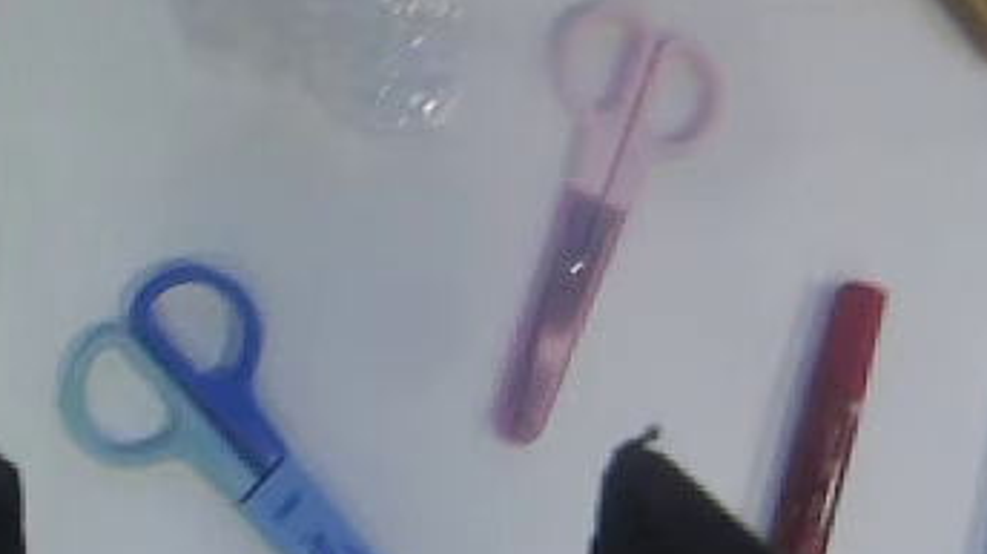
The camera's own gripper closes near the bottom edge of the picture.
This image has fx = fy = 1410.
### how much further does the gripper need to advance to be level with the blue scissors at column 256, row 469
193 millimeters

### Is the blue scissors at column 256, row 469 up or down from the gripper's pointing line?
down

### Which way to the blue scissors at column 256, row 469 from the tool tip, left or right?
left

